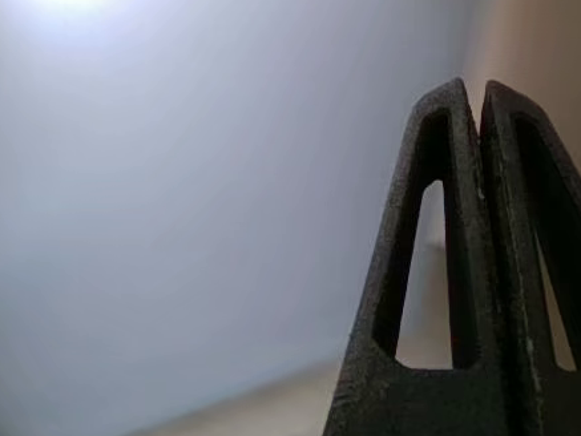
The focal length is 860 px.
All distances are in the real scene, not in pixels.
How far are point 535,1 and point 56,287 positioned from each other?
23.24 inches

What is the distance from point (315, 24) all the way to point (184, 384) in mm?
539

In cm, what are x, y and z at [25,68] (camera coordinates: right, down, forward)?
(-19.7, -11.6, 67.8)

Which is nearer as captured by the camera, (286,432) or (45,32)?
(45,32)

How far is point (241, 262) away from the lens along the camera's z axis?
0.966 metres

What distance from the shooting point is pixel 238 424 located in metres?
1.188

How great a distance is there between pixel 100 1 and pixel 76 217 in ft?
0.768

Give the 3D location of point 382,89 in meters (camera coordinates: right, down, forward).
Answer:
(0.091, -0.128, 0.841)

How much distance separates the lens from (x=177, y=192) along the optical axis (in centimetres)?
84.1

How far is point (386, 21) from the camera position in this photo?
774 millimetres

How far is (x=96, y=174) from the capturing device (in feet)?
2.584

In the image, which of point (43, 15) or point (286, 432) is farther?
point (286, 432)

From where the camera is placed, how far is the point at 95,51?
27.04 inches

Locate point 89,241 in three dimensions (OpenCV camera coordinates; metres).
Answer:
(-0.184, 0.018, 0.849)

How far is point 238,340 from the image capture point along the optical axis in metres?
1.084

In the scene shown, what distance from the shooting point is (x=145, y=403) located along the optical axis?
111.7cm

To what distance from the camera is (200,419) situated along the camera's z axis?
119.0 cm

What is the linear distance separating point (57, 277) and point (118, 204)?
0.349ft

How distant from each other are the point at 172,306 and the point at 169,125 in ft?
0.879

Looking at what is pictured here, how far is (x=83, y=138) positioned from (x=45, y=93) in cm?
6.0
